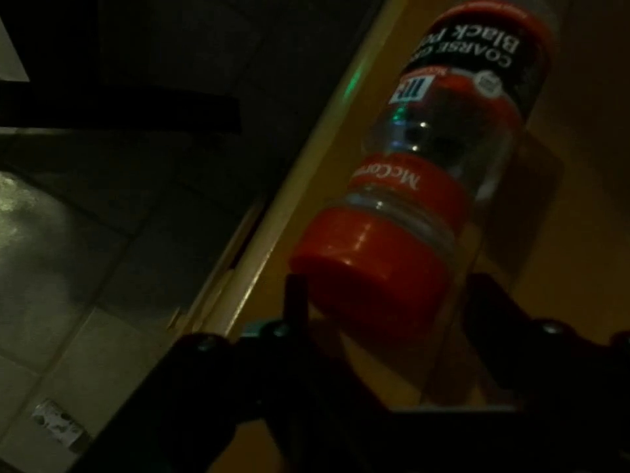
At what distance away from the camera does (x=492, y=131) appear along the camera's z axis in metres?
0.162

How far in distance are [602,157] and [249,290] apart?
0.663ft

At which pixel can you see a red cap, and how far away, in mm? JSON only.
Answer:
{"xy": [373, 253], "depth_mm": 138}

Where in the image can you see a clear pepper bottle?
[436,125]

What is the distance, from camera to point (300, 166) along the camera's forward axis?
0.682ft

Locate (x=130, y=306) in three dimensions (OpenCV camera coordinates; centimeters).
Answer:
(-36.8, 14.0, 95.2)

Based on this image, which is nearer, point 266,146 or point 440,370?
point 440,370

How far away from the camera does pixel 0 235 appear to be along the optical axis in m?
0.912

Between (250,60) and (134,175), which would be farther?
(250,60)

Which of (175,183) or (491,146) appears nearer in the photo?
(491,146)

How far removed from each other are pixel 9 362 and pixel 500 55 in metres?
0.988

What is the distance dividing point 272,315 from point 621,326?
176 mm

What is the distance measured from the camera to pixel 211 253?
1.017 m

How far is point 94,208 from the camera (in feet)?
3.193

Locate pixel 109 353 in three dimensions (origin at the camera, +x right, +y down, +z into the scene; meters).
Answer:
(-0.399, 0.226, 0.922)

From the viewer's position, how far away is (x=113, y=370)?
917 mm

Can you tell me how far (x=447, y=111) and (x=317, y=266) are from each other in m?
0.067

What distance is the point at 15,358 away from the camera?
34.49 inches

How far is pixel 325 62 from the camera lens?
3.937ft
